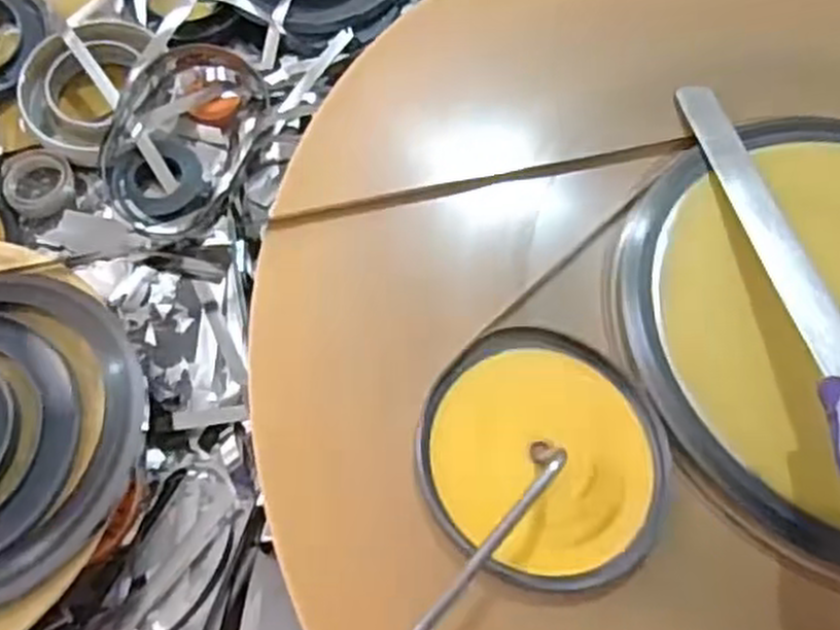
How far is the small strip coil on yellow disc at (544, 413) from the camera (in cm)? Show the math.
Opposite edges: (536, 328), (536, 591)
Physical span ≈ 16.5 cm
Span in pixels = 591 − 328 = 263 px
Focal length ≈ 820 px
Depth = focal length × physical span / span in pixels = 820 × 16.5 / 263 = 51.4 cm
